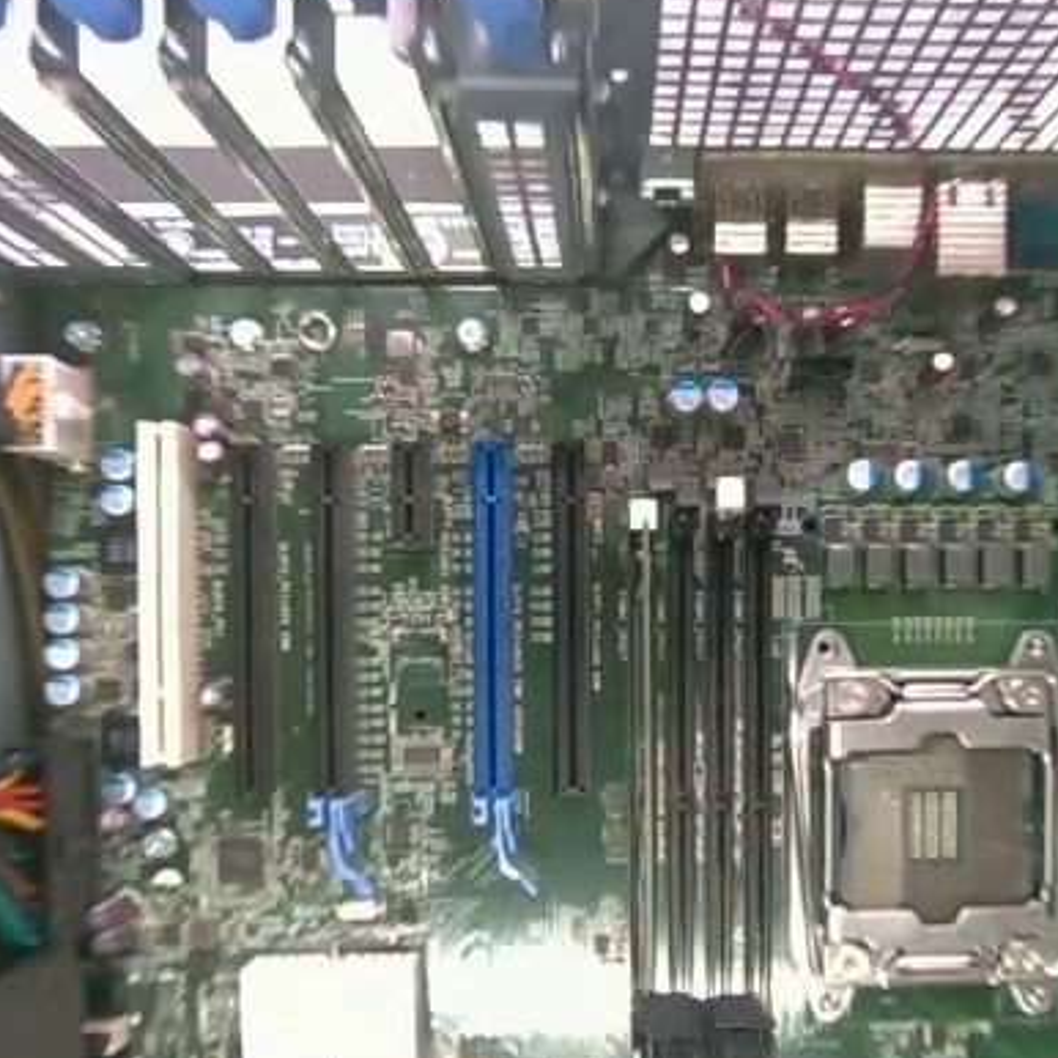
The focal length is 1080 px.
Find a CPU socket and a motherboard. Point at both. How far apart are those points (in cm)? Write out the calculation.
CPU socket: pixel (938, 837), depth: about 28.5 cm
Motherboard: pixel (544, 656), depth: about 28.3 cm
Difference across the image: about 11.4 cm
Depth difference = 28.5 - 28.3 = 0.2 cm
Distance = sqrt(difference across the image^2 + depth difference^2) = sqrt(11.4^2 + 0.2^2) = 11.4 cm
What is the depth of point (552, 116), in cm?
18.5
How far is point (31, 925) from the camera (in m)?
0.26
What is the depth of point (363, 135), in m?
0.20
